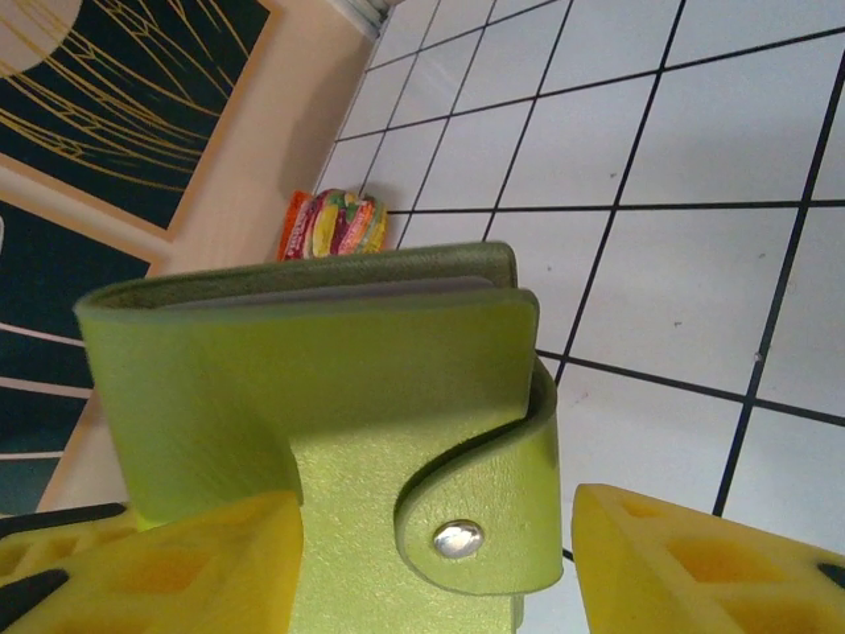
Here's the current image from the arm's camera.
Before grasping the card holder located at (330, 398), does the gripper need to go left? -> Yes
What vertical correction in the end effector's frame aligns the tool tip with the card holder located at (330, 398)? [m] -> 0.021m up.
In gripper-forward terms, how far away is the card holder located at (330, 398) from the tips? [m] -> 0.006m forward.
